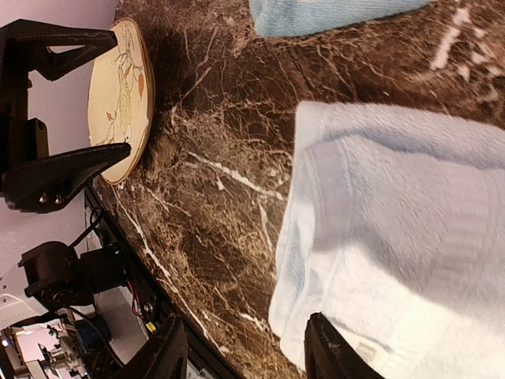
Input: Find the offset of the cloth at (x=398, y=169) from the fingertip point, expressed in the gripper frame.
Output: right: 2.7in / up: 1.9in / forward: 1.6in
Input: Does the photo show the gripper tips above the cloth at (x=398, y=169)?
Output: no
